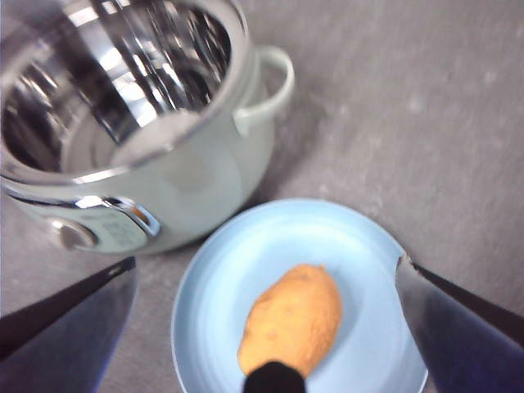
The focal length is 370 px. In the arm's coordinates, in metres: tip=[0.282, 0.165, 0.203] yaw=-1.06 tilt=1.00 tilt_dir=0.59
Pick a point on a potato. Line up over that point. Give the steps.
Potato: pixel (294, 320)
Going straight down, the gripper lands at: (291, 354)
Offset right in the picture ≈ 0.003 m
Offset up in the picture ≈ 0.020 m
Picture right, in the arm's axes = (cos(yaw), sin(yaw)) = (cos(-1.06), sin(-1.06)) = (0.489, -0.872)
Picture up, in the arm's axes = (-sin(yaw), cos(yaw)) = (0.872, 0.489)
Move = offset right · picture right + offset up · picture up = 0.003 · (0.489, -0.872) + 0.020 · (0.872, 0.489) = (0.019, 0.007) m
Target = tip + move = (0.282, 0.165) + (0.019, 0.007) = (0.301, 0.172) m
Distance to move = √(0.019² + 0.007²) = 0.02025 m
Lined up already (within 0.02 m)? 0.02025 ≥ 0.02, so no
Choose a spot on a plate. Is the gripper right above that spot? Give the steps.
Plate: pixel (238, 271)
Going straight down, the gripper lands at: (291, 354)
Offset right in the picture ≈ -0.049 m
Offset up in the picture ≈ 0.081 m
Picture right, in the arm's axes = (cos(yaw), sin(yaw)) = (cos(-1.06), sin(-1.06)) = (0.489, -0.872)
Picture up, in the arm's axes = (-sin(yaw), cos(yaw)) = (0.872, 0.489)
Move = offset right · picture right + offset up · picture up = -0.049 · (0.489, -0.872) + 0.081 · (0.872, 0.489) = (0.047, 0.082) m
Target = tip + move = (0.282, 0.165) + (0.047, 0.082) = (0.329, 0.247) m
Distance to move = √(0.047² + 0.082²) = 0.095 m
Lined up (within 0.02 m)? 0.095 ≥ 0.02, so no
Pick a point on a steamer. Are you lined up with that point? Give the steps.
Steamer: pixel (124, 98)
Going straight down, the gripper lands at: (291, 354)
Offset right in the picture ≈ -0.170 m
Offset up in the picture ≈ 0.257 m
Picture right, in the arm's axes = (cos(yaw), sin(yaw)) = (cos(-1.06), sin(-1.06)) = (0.489, -0.872)
Picture up, in the arm's axes = (-sin(yaw), cos(yaw)) = (0.872, 0.489)
Move = offset right · picture right + offset up · picture up = -0.170 · (0.489, -0.872) + 0.257 · (0.872, 0.489) = (0.141, 0.274) m
Target = tip + move = (0.282, 0.165) + (0.141, 0.274) = (0.423, 0.439) m
Distance to move = √(0.141² + 0.274²) = 0.308 m
Lined up (within 0.02 m)? 0.308 ≥ 0.02, so no
